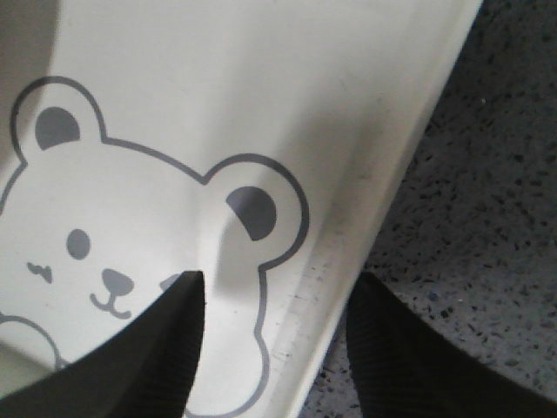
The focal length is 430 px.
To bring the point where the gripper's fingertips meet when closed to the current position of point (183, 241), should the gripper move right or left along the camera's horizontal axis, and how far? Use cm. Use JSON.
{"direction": "left", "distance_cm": 3.1}

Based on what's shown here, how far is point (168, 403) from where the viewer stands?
0.284ft

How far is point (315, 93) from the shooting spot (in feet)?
0.42

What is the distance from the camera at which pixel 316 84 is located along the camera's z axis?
12.7cm

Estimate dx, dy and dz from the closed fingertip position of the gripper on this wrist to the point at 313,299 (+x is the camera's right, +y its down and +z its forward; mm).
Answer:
(12, 4, 19)

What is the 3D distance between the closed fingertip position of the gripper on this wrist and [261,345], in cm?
3.3

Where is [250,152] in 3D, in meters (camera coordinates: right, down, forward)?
(-0.008, -0.013, 0.133)

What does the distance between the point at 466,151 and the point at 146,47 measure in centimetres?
10.2

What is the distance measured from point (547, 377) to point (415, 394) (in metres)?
0.09

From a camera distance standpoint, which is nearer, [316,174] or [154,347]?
[154,347]

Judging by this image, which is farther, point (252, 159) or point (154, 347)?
point (252, 159)

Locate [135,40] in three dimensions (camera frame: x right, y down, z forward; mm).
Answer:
(-44, -47, 133)

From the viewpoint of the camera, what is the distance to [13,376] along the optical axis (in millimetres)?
161

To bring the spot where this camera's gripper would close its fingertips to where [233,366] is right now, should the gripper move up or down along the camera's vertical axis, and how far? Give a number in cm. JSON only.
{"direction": "down", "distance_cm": 2.8}

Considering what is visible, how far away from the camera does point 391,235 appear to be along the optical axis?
13.9cm

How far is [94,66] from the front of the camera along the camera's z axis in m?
0.14

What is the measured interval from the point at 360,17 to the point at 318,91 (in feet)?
0.07

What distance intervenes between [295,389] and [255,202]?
6.5 cm

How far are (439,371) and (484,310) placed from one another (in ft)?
0.25

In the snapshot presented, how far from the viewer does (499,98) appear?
126mm

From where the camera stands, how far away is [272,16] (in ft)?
0.41

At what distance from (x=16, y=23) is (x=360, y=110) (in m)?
0.11

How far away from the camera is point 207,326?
0.15 m

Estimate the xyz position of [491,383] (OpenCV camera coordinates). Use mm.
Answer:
(34, 30, 69)
